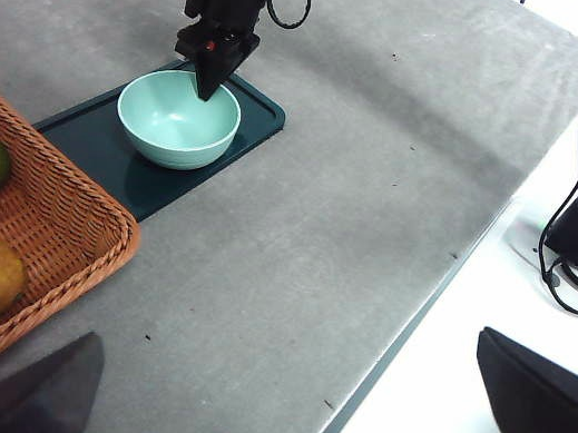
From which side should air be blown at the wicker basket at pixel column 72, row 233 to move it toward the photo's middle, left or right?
left

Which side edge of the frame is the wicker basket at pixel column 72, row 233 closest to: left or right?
left

